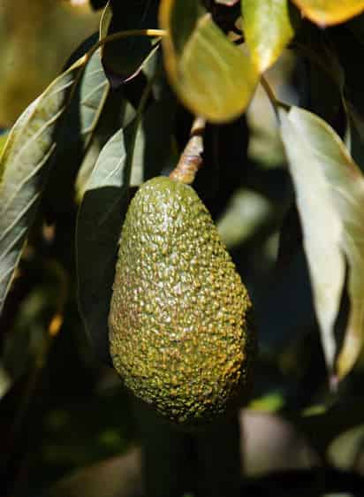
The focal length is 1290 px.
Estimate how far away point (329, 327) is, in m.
0.455
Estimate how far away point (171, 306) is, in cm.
51.8
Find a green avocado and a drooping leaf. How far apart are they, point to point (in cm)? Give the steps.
Green avocado: at (179, 308), depth ≈ 51.8 cm
Drooping leaf: at (113, 200), depth ≈ 56.0 cm
Gap in the image plane ≈ 5.4 cm
Depth gap = 56.0 − 51.8 = 4.2 cm
Total distance = √(gap in the image plane² + depth gap²) = √(5.4² + 4.2²) = 6.8 cm
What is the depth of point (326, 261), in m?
0.464
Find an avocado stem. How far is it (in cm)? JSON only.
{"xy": [191, 155], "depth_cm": 54.6}
